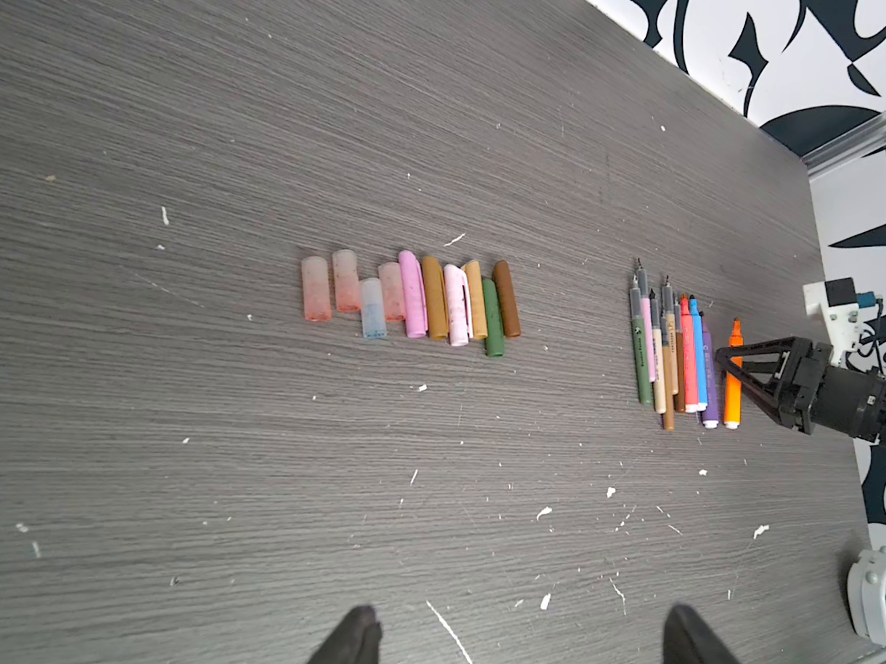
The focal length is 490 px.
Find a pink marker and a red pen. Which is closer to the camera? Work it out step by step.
Pink marker: pixel (415, 308), depth ≈ 34.5 cm
Red pen: pixel (686, 316), depth ≈ 53.1 cm
Comparison: 34.5 < 53.1
Answer: pink marker
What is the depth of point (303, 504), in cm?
28.9
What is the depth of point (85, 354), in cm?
24.7
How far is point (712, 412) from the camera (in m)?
0.52
